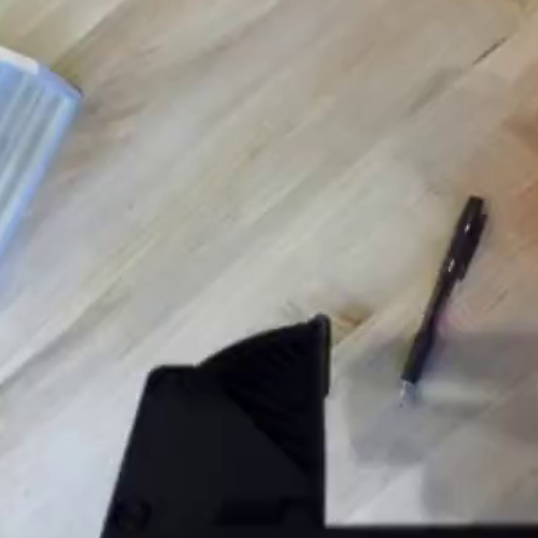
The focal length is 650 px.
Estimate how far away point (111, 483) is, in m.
0.45
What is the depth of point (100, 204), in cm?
48.6
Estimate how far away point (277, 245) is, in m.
0.45
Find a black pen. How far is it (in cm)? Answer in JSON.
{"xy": [472, 220], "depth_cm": 42.1}
